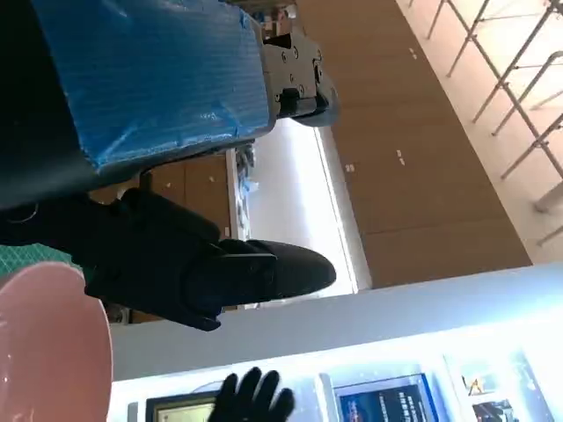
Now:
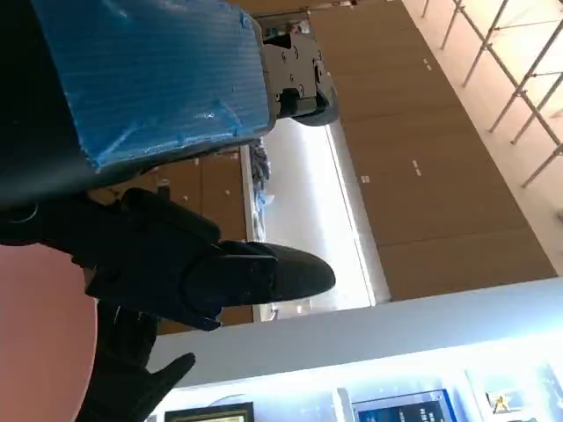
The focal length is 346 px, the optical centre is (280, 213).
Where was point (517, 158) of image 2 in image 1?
[498, 150]
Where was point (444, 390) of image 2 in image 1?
[423, 374]
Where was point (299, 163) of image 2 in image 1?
[284, 151]
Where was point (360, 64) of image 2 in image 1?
[347, 52]
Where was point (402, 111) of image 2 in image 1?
[388, 100]
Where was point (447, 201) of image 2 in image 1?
[429, 191]
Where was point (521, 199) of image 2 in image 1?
[500, 190]
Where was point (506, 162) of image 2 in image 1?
[487, 153]
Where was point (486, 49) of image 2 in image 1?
[470, 40]
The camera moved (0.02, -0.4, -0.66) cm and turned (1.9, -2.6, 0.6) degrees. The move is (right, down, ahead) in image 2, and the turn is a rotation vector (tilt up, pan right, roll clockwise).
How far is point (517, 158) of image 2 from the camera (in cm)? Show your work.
Match in image 1: (498, 150)
Lens distortion: small
Without the rotation = (498, 150) rotated by (-1.9, 2.6, -0.6) degrees = (519, 158)
Disparity in x = 519 - 517 = 2 px, too small to triangulate
Depth by eye ≈ 242.7 cm
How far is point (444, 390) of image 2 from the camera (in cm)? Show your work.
Match in image 1: (423, 374)
Lens distortion: small
Without the rotation = (423, 374) rotated by (-1.9, 2.6, -0.6) degrees = (446, 390)
Disparity in x = 446 - 444 = 2 px, too small to triangulate
Depth by eye ≈ 91.7 cm
